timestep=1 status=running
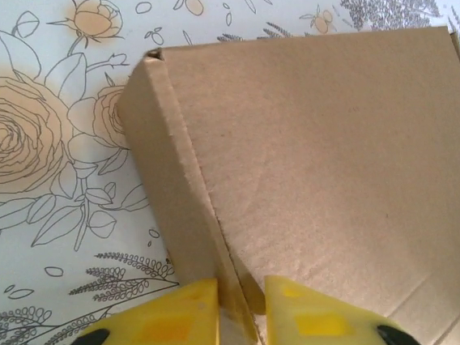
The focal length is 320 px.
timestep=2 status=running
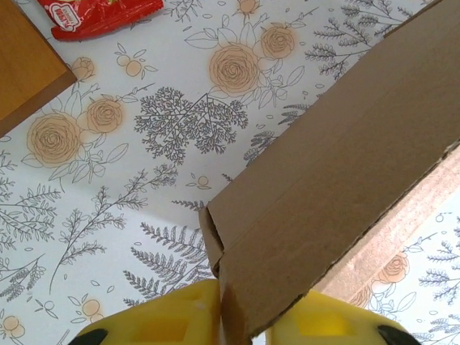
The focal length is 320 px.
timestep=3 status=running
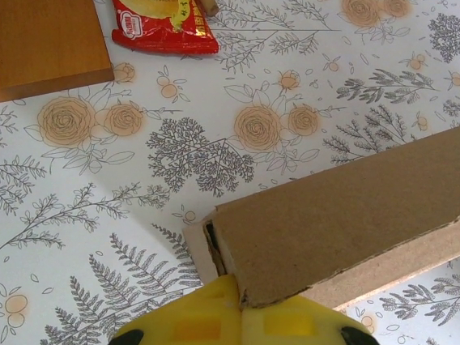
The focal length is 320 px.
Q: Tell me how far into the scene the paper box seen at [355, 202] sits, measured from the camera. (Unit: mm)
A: 99
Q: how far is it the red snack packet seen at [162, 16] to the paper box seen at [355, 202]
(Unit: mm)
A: 218
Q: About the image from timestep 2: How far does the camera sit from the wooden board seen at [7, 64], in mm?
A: 224
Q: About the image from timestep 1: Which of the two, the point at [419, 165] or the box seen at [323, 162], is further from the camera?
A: point at [419, 165]
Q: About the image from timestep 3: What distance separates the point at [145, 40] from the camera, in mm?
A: 248
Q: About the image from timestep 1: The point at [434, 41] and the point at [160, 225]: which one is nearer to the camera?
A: point at [160, 225]
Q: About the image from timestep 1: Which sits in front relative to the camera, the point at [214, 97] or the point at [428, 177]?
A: point at [214, 97]
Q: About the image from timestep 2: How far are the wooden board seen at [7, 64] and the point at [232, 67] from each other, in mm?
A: 160
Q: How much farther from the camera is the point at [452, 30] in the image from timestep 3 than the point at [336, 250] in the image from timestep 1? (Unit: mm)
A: 207
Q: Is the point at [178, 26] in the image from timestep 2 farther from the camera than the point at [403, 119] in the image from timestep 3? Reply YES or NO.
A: NO.
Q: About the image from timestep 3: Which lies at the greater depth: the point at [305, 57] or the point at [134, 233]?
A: point at [305, 57]
